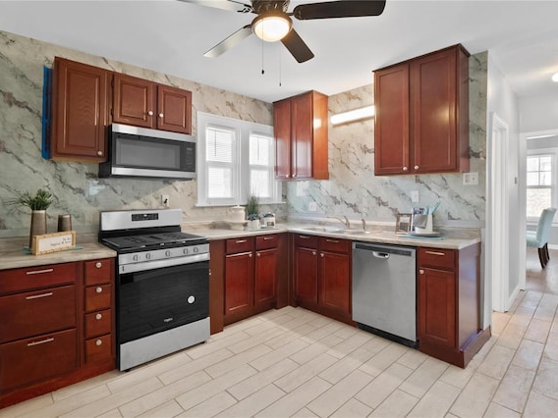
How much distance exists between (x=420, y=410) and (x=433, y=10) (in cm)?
268

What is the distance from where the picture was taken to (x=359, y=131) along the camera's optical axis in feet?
12.7

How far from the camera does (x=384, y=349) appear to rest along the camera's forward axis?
9.07ft

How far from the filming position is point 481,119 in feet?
9.58

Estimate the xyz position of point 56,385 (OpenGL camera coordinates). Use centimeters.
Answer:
(-153, -121, -208)

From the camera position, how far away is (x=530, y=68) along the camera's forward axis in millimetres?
3347

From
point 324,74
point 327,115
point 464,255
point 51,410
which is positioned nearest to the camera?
point 51,410

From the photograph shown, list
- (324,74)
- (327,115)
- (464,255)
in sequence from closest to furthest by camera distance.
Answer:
(464,255), (324,74), (327,115)

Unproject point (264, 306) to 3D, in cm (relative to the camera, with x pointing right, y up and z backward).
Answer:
(-17, -112, -358)

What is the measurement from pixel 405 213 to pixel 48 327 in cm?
331

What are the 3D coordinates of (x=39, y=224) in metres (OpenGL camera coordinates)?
(-1.79, -0.11, -2.25)

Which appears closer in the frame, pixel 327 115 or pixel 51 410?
pixel 51 410

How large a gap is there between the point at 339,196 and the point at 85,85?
9.75ft

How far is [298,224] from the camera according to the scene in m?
4.47

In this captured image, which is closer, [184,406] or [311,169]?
[184,406]

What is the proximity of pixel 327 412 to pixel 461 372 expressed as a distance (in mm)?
1184

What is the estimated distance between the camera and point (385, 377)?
234cm

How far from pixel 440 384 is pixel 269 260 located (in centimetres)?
190

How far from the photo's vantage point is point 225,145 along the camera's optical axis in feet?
12.8

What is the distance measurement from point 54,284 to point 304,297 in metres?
2.47

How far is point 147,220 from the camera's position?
9.85ft

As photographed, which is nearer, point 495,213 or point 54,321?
point 54,321

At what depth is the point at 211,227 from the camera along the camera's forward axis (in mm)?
3692
